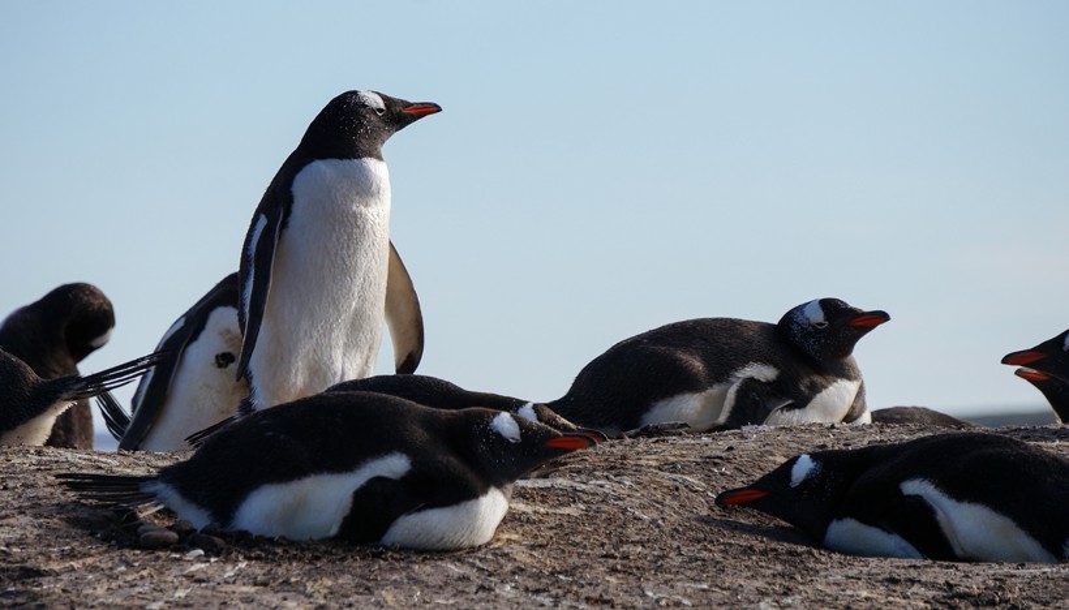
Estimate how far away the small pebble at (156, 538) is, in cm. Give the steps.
Edges: (137, 537), (179, 537)
Actual span ~ 10.4 cm
Apparent span = 179 - 137 = 42 px
Focal length ~ 3140 px
Depth = focal length * actual span / apparent span = 3140 * 10.4 / 42 = 777.5 cm
